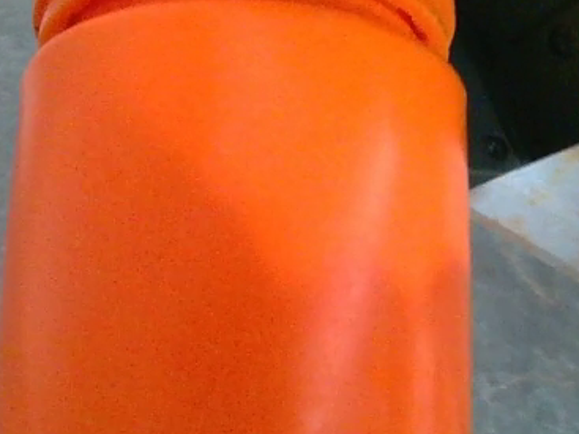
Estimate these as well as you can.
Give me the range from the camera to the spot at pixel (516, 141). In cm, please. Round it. 14
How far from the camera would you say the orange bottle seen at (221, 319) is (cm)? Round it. 5
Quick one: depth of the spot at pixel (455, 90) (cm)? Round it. 7
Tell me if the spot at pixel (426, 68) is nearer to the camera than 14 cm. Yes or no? Yes.
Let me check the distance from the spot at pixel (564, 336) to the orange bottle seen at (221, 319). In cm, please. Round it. 54
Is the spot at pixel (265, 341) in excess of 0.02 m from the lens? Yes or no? Yes.
